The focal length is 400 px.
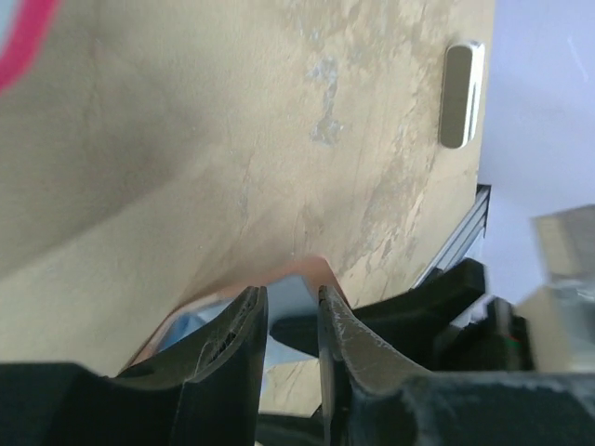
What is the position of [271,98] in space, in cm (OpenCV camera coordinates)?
(-1.4, -6.9, 22.4)

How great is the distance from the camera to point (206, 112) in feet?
0.64

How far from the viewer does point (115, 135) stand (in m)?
0.16

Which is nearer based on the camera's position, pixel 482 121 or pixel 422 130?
pixel 422 130

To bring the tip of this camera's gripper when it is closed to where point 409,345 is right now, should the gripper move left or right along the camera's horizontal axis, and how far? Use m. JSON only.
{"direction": "right", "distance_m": 0.061}

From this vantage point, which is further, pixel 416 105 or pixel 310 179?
pixel 416 105

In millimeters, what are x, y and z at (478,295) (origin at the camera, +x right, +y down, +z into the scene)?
(83, 33, 180)

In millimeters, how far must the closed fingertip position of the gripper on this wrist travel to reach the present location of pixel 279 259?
118

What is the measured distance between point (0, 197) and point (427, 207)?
0.40m

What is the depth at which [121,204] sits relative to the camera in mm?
172

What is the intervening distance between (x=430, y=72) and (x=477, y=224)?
1.116ft

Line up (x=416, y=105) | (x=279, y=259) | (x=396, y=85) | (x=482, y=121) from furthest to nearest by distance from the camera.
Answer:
(x=482, y=121) > (x=416, y=105) > (x=396, y=85) > (x=279, y=259)

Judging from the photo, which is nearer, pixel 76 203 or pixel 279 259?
pixel 76 203

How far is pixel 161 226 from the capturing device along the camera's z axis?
0.622 ft

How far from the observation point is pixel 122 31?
15.5cm

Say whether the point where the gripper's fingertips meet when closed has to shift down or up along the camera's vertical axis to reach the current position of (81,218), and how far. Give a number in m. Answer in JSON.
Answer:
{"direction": "up", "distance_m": 0.028}

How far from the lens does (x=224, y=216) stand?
219 millimetres

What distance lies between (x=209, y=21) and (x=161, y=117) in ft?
0.16

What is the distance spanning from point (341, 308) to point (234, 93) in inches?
5.27

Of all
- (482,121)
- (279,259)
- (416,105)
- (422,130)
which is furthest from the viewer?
(482,121)

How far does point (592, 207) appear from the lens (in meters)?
0.13

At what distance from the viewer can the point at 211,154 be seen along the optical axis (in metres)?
0.20

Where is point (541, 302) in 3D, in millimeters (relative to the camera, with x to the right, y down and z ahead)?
(97, 32, 154)

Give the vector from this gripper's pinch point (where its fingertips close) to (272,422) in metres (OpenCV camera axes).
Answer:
(-0.009, 0.065, 0.033)

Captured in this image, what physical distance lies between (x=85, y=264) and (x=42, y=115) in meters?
0.06

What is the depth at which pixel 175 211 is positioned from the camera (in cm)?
19.4

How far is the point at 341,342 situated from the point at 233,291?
157 millimetres
